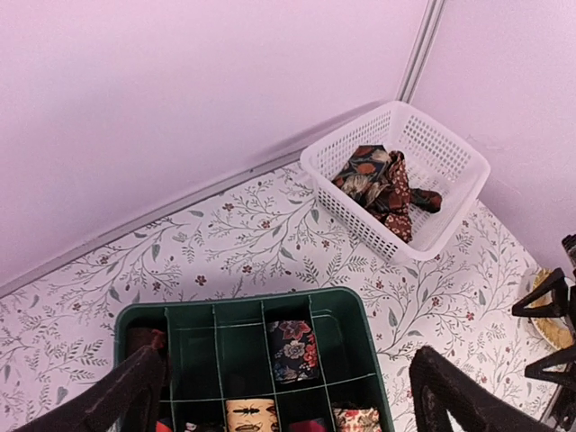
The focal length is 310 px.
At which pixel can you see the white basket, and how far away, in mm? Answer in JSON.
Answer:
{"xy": [360, 217], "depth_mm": 423}

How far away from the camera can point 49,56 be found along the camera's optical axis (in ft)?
0.81

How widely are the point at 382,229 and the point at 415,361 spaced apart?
0.34 metres

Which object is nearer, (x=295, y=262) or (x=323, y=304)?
(x=323, y=304)

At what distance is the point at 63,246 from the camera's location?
0.44 m

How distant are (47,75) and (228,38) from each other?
0.802ft

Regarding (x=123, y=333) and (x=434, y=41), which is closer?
(x=123, y=333)

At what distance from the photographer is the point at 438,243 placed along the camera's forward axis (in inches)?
15.93

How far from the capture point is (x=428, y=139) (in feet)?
2.03

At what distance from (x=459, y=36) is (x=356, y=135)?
13.94 inches

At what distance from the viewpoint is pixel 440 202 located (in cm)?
54.9

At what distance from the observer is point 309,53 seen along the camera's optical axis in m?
0.48

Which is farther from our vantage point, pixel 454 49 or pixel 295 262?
pixel 454 49

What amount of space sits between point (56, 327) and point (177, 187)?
0.32 m

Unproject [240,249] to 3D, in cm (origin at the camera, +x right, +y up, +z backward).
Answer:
(-7.2, -6.2, -49.0)

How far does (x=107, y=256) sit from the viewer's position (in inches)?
17.90

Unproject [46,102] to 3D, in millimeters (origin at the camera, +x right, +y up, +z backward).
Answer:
(-291, 133, -279)

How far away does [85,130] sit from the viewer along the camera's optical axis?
1.120 feet
